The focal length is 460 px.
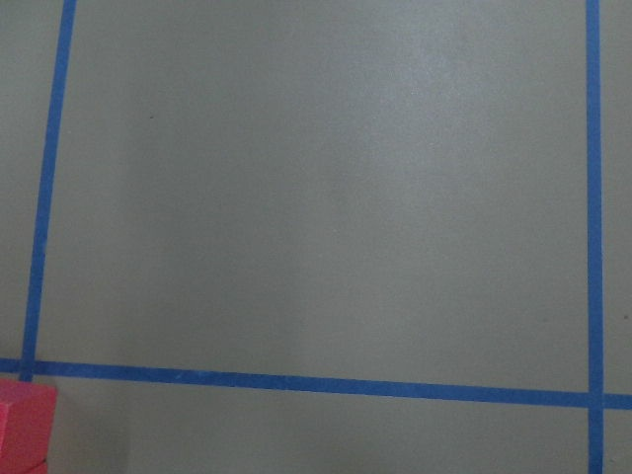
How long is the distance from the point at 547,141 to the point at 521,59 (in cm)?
6.5

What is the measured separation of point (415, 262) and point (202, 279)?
0.152 meters

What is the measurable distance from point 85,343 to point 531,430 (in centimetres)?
31.6

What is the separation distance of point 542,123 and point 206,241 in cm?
25.9

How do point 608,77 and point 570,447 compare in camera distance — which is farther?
point 608,77

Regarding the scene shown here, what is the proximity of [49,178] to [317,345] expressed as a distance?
0.763ft

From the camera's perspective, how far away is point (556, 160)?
329 mm

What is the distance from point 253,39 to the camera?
346 mm

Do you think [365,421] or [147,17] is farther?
[147,17]

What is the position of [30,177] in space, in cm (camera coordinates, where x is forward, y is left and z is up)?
(33.8, 21.3, 4.3)

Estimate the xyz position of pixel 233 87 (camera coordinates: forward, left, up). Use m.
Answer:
(0.343, 0.062, 0.111)

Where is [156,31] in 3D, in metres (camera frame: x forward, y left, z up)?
(0.350, 0.123, 0.157)

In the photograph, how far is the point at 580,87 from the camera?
334 mm

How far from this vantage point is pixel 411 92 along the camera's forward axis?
338 millimetres

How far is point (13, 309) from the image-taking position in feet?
1.075

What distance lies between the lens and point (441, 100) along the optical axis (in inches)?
13.25

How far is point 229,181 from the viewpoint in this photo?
0.335 meters

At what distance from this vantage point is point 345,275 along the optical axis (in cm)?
32.5

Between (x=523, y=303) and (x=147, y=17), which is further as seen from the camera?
(x=147, y=17)

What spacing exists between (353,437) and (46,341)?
22.7cm

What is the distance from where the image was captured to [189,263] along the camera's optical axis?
0.328 metres
